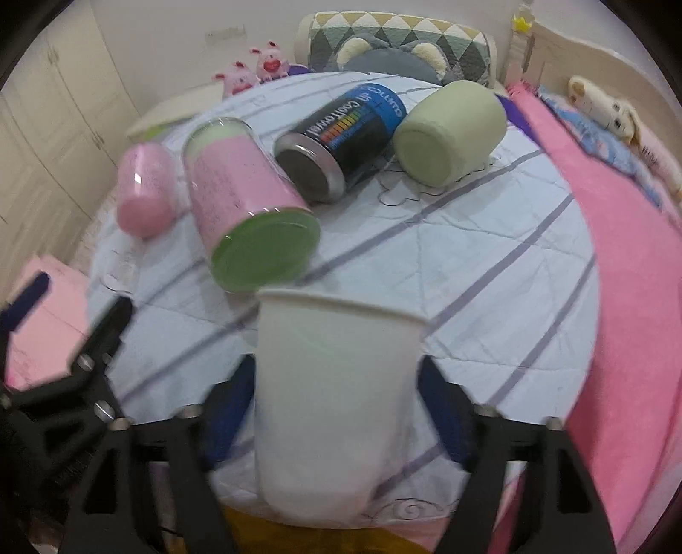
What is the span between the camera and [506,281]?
151 mm

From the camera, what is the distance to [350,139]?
0.153 metres

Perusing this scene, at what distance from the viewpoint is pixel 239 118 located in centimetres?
27.2

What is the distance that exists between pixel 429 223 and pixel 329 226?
7.2 cm

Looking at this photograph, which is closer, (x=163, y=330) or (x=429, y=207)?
(x=163, y=330)

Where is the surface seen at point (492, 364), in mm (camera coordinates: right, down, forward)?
(91, 42, 130)

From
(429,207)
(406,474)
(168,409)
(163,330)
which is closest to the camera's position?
(406,474)

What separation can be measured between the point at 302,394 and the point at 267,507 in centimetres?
9.7

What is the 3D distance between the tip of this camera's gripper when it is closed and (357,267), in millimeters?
65

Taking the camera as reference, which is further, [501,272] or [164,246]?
[164,246]

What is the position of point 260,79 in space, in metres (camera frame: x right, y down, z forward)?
(-0.244, -0.689, 0.621)

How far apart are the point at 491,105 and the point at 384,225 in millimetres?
153

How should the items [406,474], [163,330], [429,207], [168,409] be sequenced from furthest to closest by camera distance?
[429,207], [163,330], [168,409], [406,474]

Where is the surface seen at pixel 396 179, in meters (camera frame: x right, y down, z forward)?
(0.050, -0.093, 0.199)

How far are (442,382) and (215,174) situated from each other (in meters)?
0.151

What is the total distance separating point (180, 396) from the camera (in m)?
0.134

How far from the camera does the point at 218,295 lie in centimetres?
16.3

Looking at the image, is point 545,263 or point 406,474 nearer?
point 406,474

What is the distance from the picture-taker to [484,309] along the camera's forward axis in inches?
5.71

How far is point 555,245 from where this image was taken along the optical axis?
16.1 centimetres

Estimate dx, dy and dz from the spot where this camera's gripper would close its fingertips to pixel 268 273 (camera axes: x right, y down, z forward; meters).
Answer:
(-0.040, -0.047, 0.018)

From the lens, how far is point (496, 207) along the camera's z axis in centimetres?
18.0

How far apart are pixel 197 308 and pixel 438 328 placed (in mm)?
153

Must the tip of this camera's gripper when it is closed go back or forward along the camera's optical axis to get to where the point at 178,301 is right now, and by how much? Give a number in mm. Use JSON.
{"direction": "forward", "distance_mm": 33}

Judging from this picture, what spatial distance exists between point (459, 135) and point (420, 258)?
0.310ft

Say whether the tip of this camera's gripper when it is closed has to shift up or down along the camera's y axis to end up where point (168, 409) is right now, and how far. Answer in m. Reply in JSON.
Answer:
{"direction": "down", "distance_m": 0.039}

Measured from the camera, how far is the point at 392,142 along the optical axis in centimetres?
18.3
